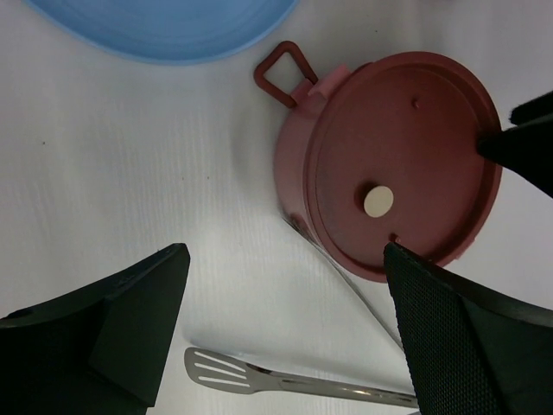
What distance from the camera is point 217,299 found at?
0.867ft

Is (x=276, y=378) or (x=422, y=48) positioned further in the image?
(x=276, y=378)

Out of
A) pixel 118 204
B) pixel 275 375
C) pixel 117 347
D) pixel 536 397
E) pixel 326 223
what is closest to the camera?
pixel 536 397

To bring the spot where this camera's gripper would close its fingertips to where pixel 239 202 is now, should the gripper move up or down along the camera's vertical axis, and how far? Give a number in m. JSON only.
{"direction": "up", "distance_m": 0.023}

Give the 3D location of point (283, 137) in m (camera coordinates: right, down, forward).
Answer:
(0.002, -0.050, 0.240)

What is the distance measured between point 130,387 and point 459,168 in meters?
0.226

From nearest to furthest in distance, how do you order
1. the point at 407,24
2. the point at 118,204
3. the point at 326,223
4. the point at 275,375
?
1. the point at 326,223
2. the point at 118,204
3. the point at 407,24
4. the point at 275,375

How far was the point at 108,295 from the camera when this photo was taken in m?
0.089

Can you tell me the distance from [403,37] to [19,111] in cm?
27.1

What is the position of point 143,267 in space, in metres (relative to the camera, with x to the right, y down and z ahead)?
(-0.046, 0.020, 0.114)

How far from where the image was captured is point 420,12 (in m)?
0.260

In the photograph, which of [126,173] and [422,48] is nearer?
[126,173]

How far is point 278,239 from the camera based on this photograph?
0.268m

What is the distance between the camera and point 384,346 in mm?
325

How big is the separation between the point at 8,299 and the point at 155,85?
6.78 inches

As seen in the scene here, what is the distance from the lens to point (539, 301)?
1.235ft

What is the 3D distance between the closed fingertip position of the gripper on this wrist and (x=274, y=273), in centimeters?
12.9

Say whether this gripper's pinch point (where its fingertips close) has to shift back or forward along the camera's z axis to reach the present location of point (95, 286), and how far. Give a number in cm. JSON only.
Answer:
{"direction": "back", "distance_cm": 5.3}

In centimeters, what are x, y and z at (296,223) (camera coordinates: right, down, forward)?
(1.2, 1.1, 25.1)

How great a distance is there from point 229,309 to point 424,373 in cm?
18.7

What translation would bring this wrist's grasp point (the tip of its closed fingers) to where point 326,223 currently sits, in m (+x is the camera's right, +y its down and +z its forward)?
(0.027, -0.010, 0.059)

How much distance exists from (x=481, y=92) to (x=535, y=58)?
14.8cm

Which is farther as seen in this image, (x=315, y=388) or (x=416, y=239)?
(x=315, y=388)

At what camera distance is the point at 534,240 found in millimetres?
352

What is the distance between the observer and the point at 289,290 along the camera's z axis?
28.1 centimetres

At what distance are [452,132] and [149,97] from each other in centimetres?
20.0

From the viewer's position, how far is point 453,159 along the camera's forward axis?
0.739 ft
